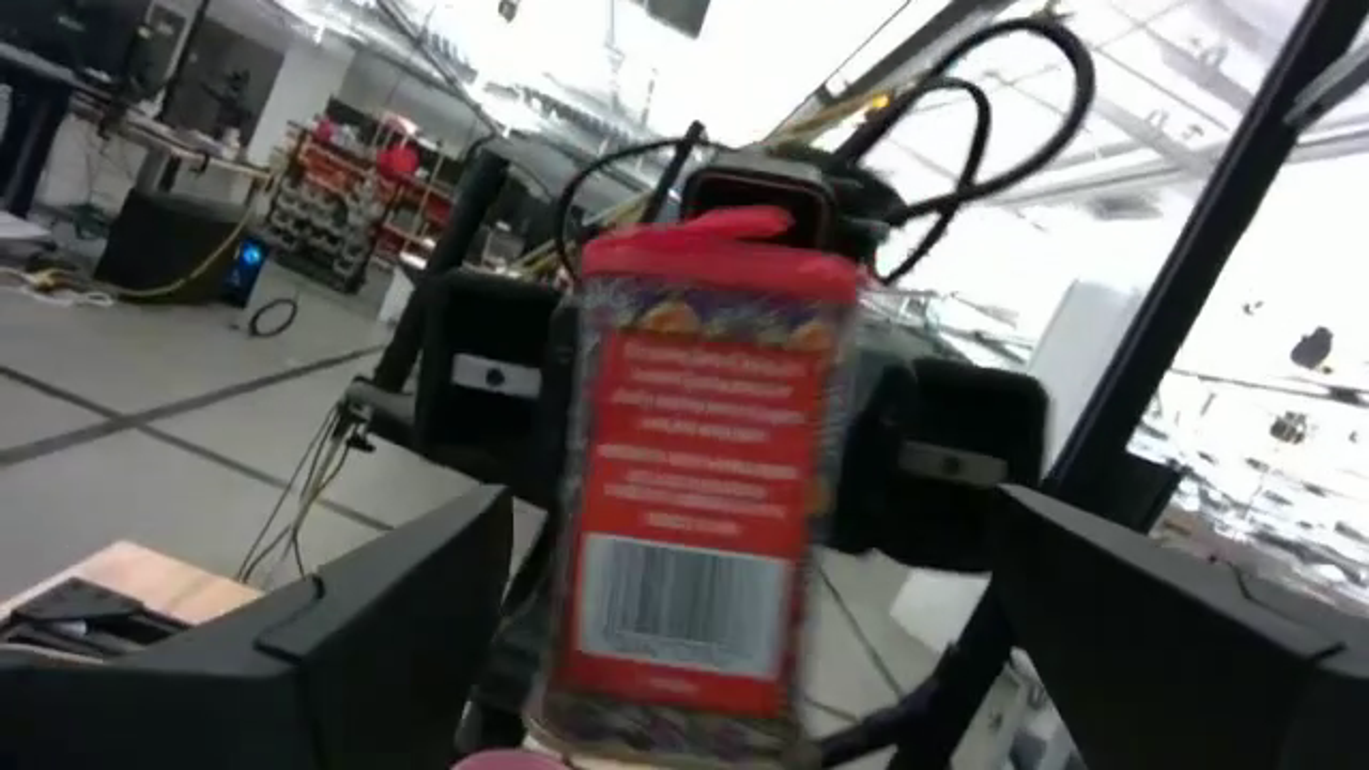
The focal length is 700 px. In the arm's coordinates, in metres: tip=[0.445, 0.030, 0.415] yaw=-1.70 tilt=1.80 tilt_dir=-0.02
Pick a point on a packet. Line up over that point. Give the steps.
Packet: pixel (715, 311)
Going straight down, the gripper lands at: (754, 512)
Offset right in the image ≈ -0.019 m
Offset up in the image ≈ -0.004 m
Image right, in the arm's axes = (cos(yaw), sin(yaw)) = (cos(-1.70), sin(-1.70)) = (-0.129, -0.992)
Image up, in the arm's axes = (-sin(yaw), cos(yaw)) = (0.992, -0.129)
Move = offset right × image right + offset up × image up = -0.019 × (-0.129, -0.992) + (-0.004) × (0.992, -0.129) = (-0.002, 0.019) m
Goal = tip + move = (0.445, 0.030) + (-0.002, 0.019) = (0.443, 0.049) m
Distance to move = √((-0.002)² + 0.019²) = 0.019 m
Lined up to begin with (within 0.02 m)? 0.019 < 0.02, so yes
